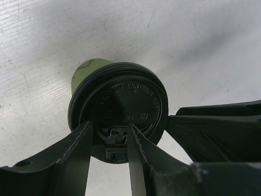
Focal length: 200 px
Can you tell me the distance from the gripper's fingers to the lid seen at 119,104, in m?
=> 0.020 m.
